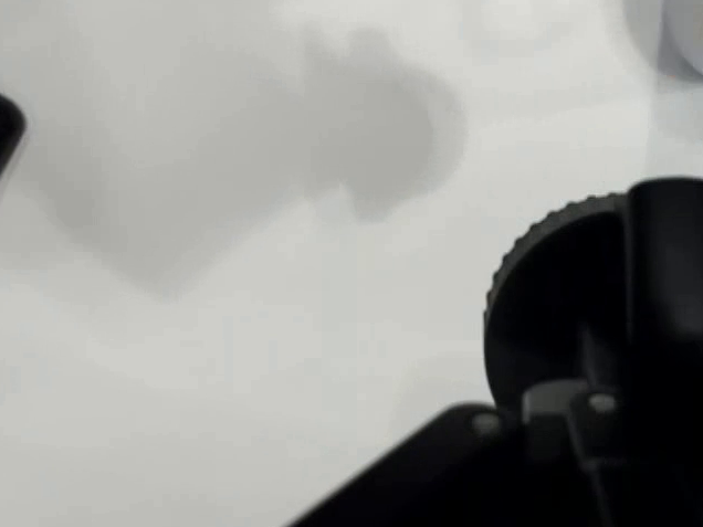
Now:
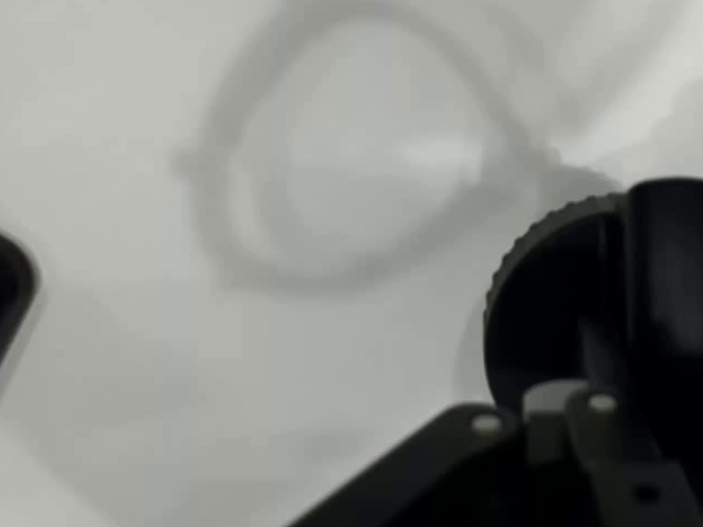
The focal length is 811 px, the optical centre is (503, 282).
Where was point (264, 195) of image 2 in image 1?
[152, 80]
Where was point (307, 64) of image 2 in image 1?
[174, 7]
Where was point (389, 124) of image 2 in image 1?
[221, 42]
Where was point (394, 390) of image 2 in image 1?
[231, 196]
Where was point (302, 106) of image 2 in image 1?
[172, 30]
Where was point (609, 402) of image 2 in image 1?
on the gripper
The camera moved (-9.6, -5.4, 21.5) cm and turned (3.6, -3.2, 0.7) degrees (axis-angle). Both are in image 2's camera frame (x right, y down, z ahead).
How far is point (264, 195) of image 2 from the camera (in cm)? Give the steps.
Same point in image 1: (152, 80)
Lens distortion: small
Corrected for the turn = (152, 80) rotated by (-3.6, 3.2, -0.7) degrees = (207, 141)
Parallax in x = 207 - 264 = -57 px
Pixels from centre = 207 - 503 = -296 px
Depth = (focal length * move right - pixels from centre * move ahead) / parallax = (811 * (-9.6) - (-296) * 21.5) / (-57) = (-7785.6 - (-6364)) / (-57) = -1421.6 / (-57) = 24.9 cm
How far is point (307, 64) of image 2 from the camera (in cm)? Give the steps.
Same point in image 1: (174, 7)
Lens distortion: small
Corrected for the turn = (174, 7) rotated by (-3.6, 3.2, -0.7) degrees = (228, 71)
Parallax in x = 228 - 307 = -79 px
Pixels from centre = 228 - 503 = -275 px
Depth = (focal length * move right - pixels from centre * move ahead) / parallax = (811 * (-9.6) - (-275) * 21.5) / (-79) = (-7785.6 - (-5912.5)) / (-79) = -1873.1 / (-79) = 23.7 cm
